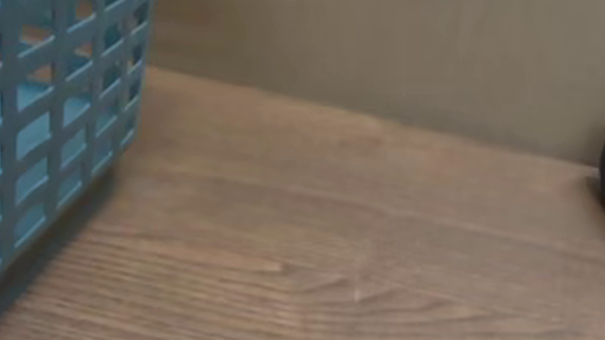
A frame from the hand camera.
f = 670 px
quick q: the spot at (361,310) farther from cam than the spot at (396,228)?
no
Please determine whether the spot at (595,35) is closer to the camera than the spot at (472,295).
no
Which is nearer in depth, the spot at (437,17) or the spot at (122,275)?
the spot at (122,275)
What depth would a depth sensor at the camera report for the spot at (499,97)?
58.3 centimeters
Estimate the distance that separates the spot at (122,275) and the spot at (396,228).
18.0 centimeters
